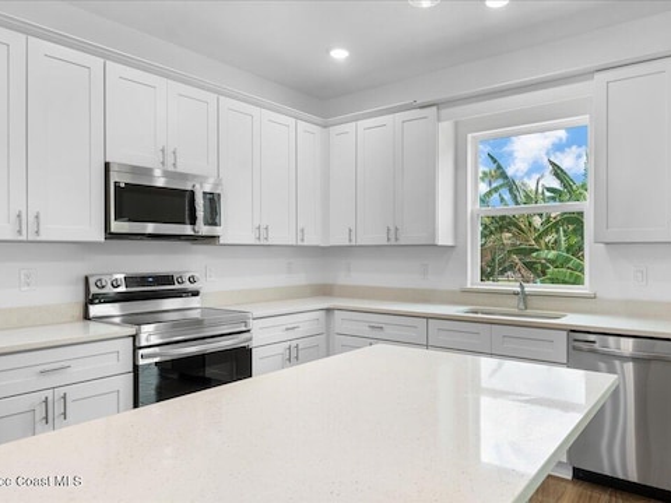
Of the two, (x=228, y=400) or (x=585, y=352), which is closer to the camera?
(x=228, y=400)

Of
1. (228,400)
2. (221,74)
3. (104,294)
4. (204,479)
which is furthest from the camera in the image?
(221,74)

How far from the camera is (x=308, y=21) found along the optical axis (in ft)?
10.5

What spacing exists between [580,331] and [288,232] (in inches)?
88.9

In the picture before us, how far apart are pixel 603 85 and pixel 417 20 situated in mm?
1220

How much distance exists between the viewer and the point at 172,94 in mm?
3156

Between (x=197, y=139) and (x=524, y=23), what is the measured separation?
2.29m

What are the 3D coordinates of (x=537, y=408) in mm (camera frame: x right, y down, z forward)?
(504, 392, 1180)

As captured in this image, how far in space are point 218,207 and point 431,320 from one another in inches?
63.8

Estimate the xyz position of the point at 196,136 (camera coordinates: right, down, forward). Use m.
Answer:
(-0.91, -0.76, 3.30)

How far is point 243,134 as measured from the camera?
3.60 metres

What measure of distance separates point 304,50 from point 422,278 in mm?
1980

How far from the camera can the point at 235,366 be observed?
3.17m

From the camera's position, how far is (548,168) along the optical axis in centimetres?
344

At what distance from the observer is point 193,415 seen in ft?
3.91

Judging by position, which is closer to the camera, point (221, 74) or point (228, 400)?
point (228, 400)

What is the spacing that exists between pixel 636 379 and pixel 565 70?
1.90m

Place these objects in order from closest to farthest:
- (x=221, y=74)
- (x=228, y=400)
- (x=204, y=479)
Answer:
(x=204, y=479)
(x=228, y=400)
(x=221, y=74)

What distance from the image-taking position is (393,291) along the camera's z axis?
4.14 meters

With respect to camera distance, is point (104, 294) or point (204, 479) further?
point (104, 294)

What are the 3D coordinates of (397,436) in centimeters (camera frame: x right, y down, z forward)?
(13, 39, 102)

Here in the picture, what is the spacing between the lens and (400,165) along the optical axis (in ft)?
12.4

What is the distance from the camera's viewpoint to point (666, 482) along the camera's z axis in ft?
7.64
